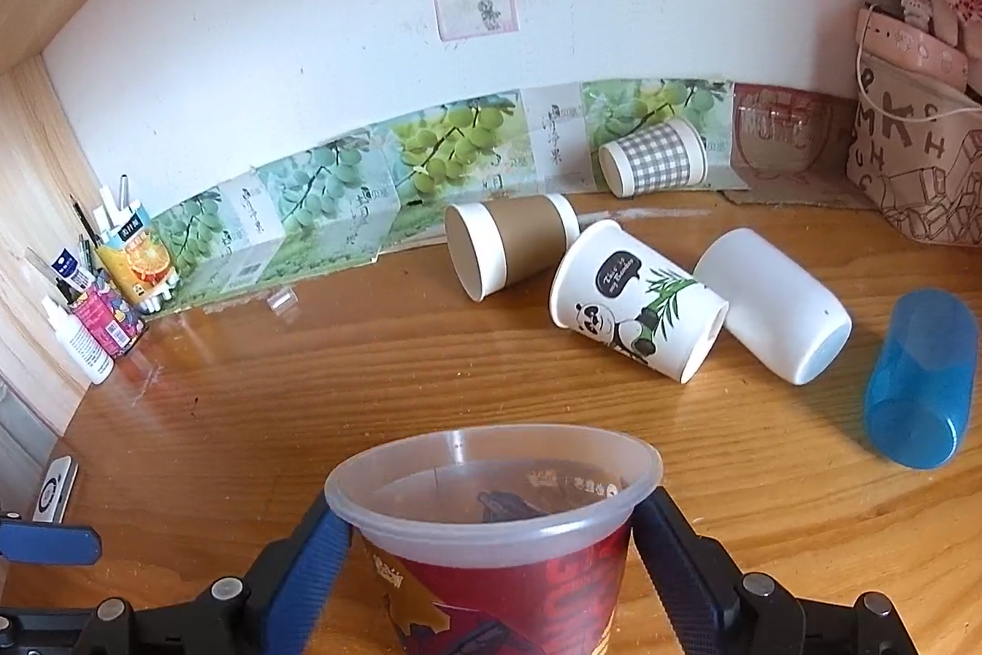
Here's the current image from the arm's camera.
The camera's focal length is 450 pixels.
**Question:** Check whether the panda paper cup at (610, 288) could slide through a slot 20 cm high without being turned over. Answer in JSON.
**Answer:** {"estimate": true}

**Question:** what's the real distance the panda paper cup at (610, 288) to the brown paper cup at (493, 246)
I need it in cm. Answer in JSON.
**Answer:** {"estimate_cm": 9.5}

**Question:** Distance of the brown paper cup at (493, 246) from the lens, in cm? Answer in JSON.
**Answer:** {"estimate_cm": 28.8}

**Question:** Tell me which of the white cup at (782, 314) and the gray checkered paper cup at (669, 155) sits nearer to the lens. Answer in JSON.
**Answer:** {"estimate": "white cup"}

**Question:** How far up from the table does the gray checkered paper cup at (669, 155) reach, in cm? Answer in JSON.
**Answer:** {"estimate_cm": 6.3}

